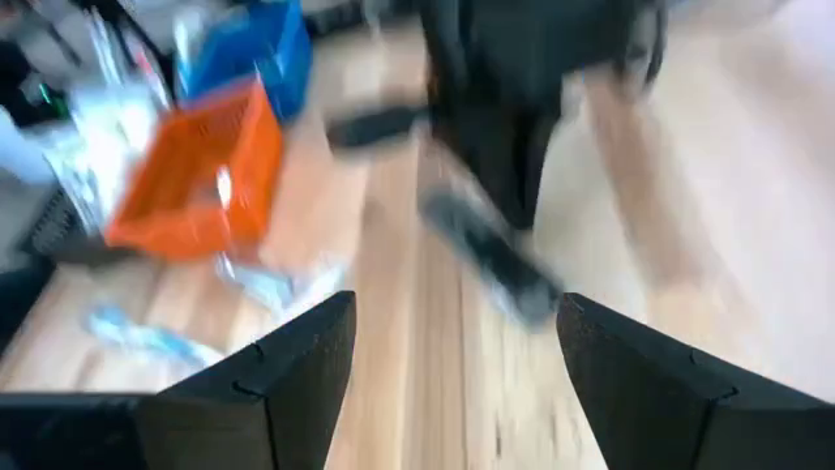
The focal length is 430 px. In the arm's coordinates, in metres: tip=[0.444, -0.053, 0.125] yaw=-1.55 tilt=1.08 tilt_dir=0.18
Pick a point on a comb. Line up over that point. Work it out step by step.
Comb: pixel (489, 255)
Spot straight below the gripper: (517, 439)
Offset right in the image ~ -0.001 m
Offset up in the image ~ 0.108 m
Image right, in the arm's axes = (cos(yaw), sin(yaw)) = (cos(-1.55), sin(-1.55)) = (0.021, -1.000)
Image up, in the arm's axes = (-sin(yaw), cos(yaw)) = (1.000, 0.021)
Move = offset right * image right + offset up * image up = -0.001 * (0.021, -1.000) + 0.108 * (1.000, 0.021) = (0.108, 0.003) m
Target = tip + move = (0.444, -0.053) + (0.108, 0.003) = (0.552, -0.050) m
Distance to move = sqrt(0.108**2 + 0.003**2) = 0.108 m
Lined up before moving (within 0.02 m)? 0.108 >= 0.02, so no
